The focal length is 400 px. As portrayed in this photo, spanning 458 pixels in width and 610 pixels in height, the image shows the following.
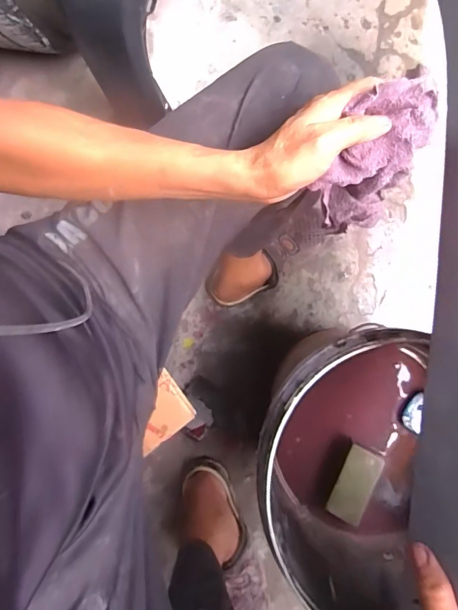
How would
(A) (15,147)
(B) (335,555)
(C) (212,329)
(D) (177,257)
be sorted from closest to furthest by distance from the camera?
1. (A) (15,147)
2. (D) (177,257)
3. (B) (335,555)
4. (C) (212,329)

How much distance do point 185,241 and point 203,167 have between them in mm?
132

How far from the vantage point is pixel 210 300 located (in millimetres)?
814

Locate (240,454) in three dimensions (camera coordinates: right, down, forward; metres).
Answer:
(0.028, 0.253, 0.834)

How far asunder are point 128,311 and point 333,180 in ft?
0.864

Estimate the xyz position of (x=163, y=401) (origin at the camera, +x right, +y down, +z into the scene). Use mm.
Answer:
(-88, 115, 606)

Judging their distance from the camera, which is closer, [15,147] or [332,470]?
[15,147]

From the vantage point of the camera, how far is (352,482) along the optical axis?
2.021ft

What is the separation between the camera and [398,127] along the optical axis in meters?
0.301

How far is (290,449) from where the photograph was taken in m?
0.650

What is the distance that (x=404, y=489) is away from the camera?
62.6 cm

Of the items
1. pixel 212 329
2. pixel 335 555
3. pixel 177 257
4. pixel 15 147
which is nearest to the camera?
pixel 15 147

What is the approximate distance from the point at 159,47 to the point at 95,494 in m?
0.857

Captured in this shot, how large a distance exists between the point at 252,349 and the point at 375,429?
27.8 cm

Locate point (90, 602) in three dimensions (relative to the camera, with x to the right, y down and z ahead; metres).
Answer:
(-0.127, 0.264, 0.462)

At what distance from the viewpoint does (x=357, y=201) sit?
0.390 meters

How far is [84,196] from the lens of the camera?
35.5 centimetres

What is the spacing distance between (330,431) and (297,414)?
0.172 ft

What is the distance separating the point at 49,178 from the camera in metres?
0.334

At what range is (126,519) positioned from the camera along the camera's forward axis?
0.488 m

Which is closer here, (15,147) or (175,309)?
(15,147)

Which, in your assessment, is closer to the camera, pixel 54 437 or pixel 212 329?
pixel 54 437

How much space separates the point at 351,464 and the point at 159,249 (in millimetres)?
412
